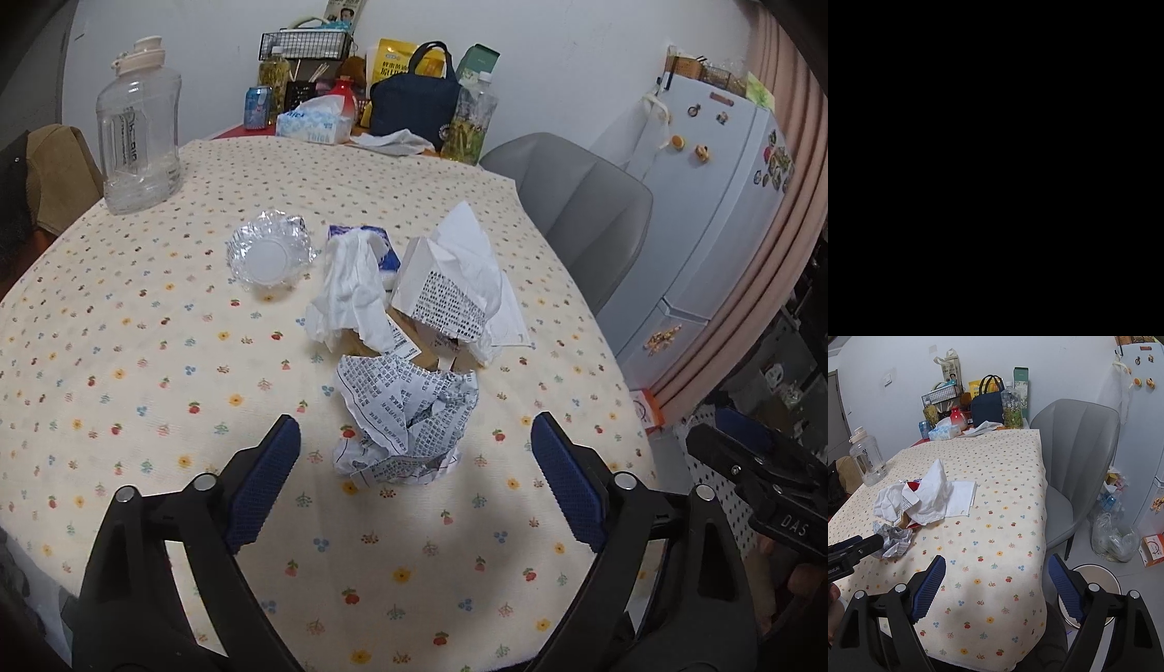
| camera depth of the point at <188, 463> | 12.1 centimetres |
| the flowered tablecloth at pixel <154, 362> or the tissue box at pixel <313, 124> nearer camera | the flowered tablecloth |
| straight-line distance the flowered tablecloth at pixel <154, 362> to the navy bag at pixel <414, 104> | 71.5 centimetres |
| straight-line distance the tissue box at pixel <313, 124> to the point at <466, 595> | 68.1 centimetres |
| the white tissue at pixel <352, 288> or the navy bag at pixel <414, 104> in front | the white tissue |
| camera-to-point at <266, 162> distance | 41.1 centimetres |
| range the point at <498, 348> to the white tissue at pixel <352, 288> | 13.1 centimetres |
